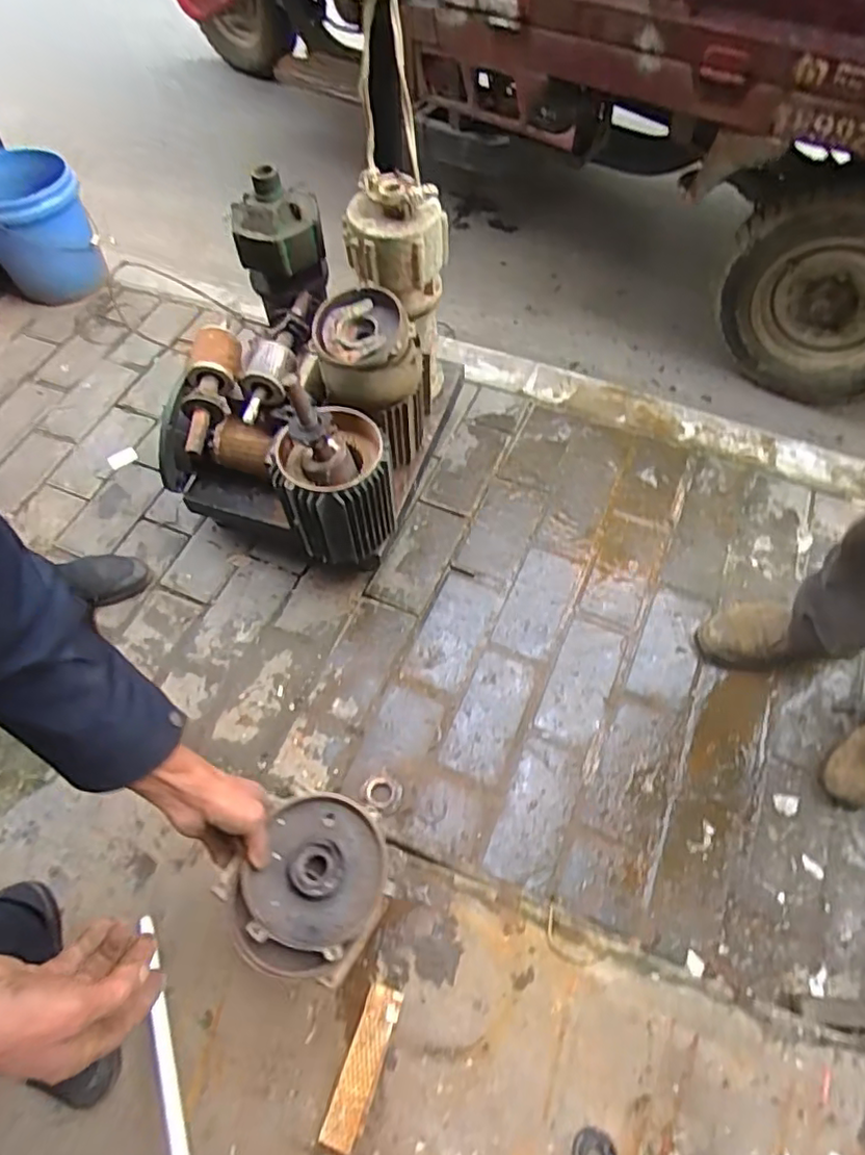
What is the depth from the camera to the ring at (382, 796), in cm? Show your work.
Opposite edges: (363, 794), (401, 794)
Actual size parallel to the image plane ≈ 6.0 cm
Size in pixels = 401 - 363 = 38 px
Focal length ≈ 630 px
Distance from the camera = focal length × actual size / size in pixels = 630 × 6.0 / 38 = 99.5 cm
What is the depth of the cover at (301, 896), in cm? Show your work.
Opposite edges: (325, 792), (326, 987)
Actual size parallel to the image plane ≈ 20.9 cm
Size in pixels = √((326 - 325)² + (987 - 792)²) = 195 px
Distance from the camera = focal length × actual size / size in pixels = 630 × 20.9 / 195 = 67.5 cm
